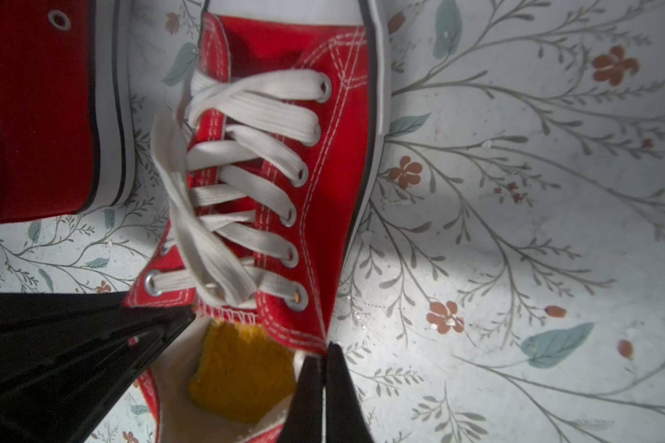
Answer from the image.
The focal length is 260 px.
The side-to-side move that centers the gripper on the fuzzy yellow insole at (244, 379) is 47 mm to the left.
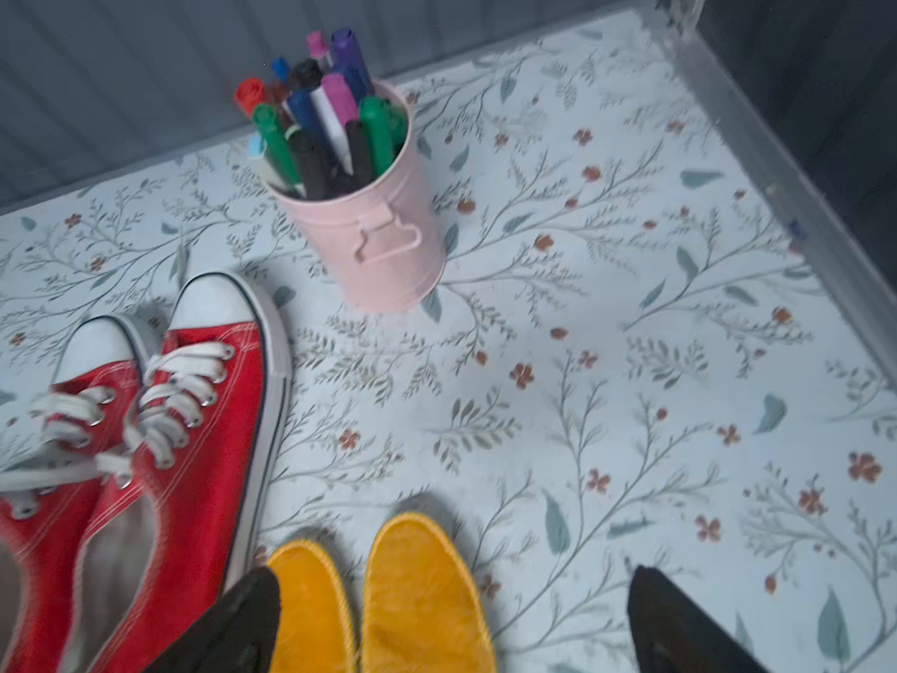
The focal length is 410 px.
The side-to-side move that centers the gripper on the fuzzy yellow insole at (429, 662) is 16 mm to the left.
